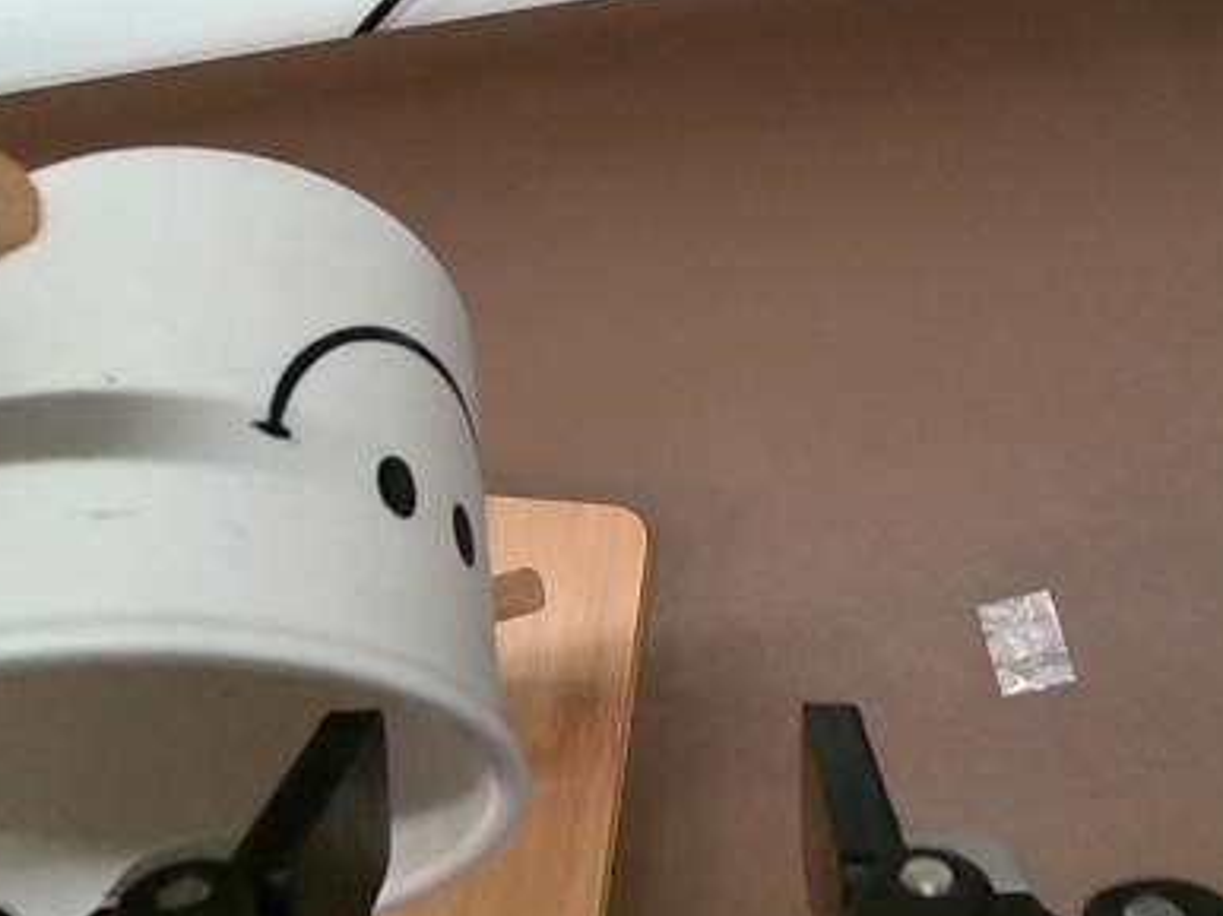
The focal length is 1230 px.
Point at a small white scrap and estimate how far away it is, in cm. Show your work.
Position in the image: (1021, 625)
Opposite edges: (1013, 601), (1039, 689)
Apparent span = sqrt((1039 - 1013)^2 + (689 - 601)^2) = 92 px
True span: about 2.8 cm
Depth = focal length * true span / apparent span = 1230 * 2.8 / 92 = 37.4 cm
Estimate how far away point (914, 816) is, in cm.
37.7
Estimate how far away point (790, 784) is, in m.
0.386
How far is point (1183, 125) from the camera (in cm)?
45.6
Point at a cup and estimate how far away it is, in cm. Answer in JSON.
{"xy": [156, 511], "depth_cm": 13.5}
